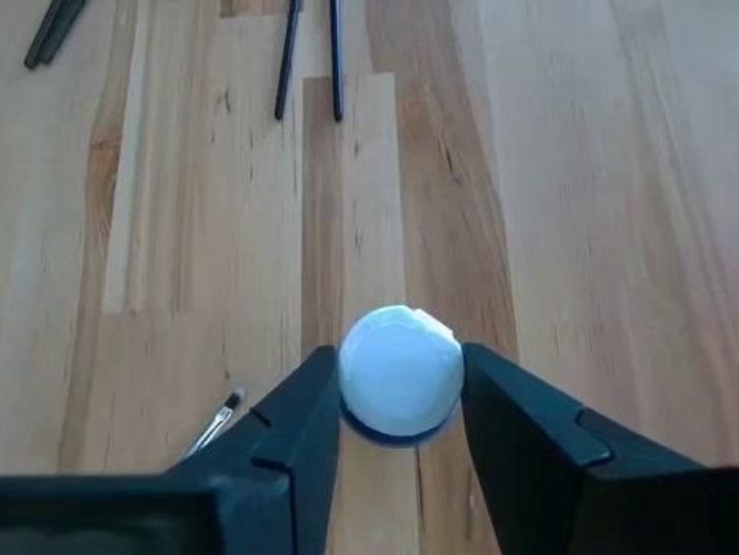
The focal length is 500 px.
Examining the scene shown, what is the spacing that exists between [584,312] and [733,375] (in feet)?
0.197

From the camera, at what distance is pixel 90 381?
0.204 meters

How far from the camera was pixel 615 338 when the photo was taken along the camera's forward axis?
0.201 m

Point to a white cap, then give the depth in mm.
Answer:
(399, 375), 100 mm

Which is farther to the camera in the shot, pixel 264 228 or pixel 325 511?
pixel 264 228

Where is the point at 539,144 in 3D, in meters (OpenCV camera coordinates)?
(0.077, -0.060, 0.226)

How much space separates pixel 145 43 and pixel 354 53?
0.108 m

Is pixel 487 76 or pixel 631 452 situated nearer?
pixel 631 452

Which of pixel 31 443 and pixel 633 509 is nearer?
pixel 633 509

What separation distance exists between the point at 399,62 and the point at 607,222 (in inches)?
4.79

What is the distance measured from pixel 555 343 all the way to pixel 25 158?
0.256 meters

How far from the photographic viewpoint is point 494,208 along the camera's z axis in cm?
21.9

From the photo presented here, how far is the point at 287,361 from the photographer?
8.01 inches

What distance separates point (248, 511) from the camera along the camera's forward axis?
1.61 inches

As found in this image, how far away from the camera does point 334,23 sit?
0.247 metres

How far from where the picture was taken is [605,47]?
9.41 inches

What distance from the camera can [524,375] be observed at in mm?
88

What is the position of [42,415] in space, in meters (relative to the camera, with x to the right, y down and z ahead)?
(-0.135, 0.057, 0.201)
